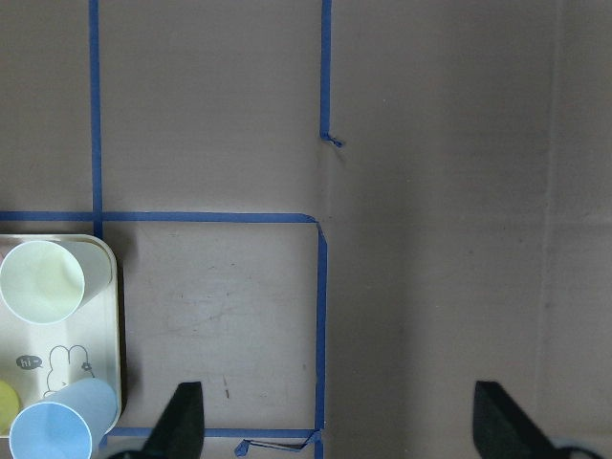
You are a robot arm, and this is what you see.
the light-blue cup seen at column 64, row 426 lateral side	Left.
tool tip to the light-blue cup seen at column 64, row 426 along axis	28.3 cm.
